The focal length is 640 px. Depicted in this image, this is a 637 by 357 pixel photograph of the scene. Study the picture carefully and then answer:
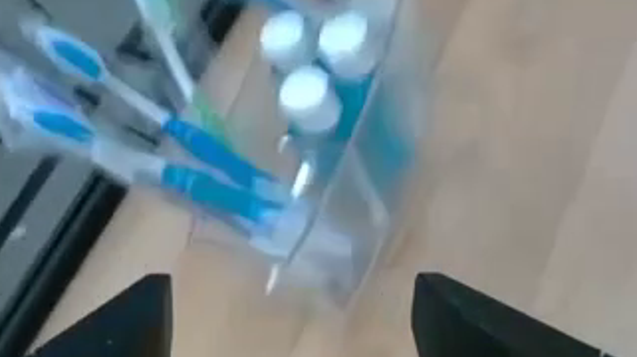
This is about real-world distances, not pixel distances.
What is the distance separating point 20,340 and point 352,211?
22.3 centimetres

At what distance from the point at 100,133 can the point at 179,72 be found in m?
0.056

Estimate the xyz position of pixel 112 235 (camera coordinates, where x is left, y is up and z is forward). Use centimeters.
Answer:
(13.4, -3.7, 40.2)

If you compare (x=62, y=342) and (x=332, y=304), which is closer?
(x=62, y=342)

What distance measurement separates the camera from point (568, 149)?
33.8cm

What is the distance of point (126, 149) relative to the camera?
0.255 metres

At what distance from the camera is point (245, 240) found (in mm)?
289

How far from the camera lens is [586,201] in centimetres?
32.2

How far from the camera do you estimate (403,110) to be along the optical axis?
0.341 m

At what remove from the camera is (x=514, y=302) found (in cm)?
30.6

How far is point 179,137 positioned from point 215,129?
0.020 m

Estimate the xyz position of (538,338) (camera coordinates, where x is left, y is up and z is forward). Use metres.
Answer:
(-0.027, -0.020, 0.084)

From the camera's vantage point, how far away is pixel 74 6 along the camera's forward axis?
2068mm

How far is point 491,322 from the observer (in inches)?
3.49

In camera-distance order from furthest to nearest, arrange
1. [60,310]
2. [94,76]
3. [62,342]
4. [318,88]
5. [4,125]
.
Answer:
[60,310], [318,88], [94,76], [4,125], [62,342]

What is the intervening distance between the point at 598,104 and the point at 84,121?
25.4 cm

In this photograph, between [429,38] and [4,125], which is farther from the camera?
[429,38]

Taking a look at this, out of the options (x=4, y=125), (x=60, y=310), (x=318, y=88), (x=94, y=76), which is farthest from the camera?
(x=60, y=310)

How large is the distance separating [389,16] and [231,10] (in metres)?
0.188

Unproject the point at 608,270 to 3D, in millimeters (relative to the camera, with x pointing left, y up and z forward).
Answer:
(-126, -41, 302)

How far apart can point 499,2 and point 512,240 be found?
15.6 centimetres

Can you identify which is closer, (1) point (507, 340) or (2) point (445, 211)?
(1) point (507, 340)

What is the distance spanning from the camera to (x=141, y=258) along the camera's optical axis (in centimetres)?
38.5
